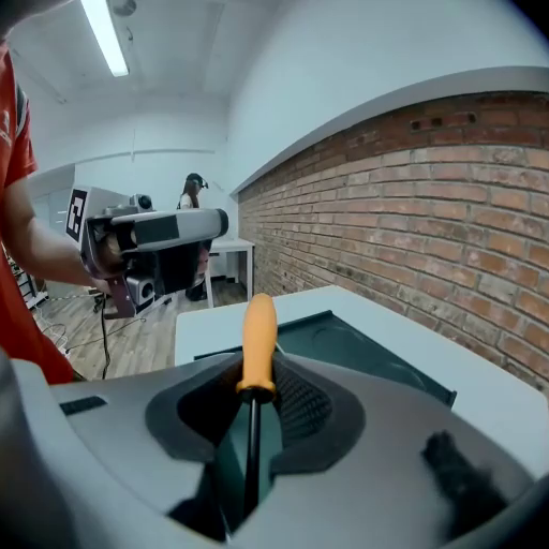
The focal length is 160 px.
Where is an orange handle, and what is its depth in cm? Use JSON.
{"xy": [261, 315], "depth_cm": 12.1}
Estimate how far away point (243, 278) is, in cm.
232.4
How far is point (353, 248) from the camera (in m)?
0.66
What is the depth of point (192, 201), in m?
1.75
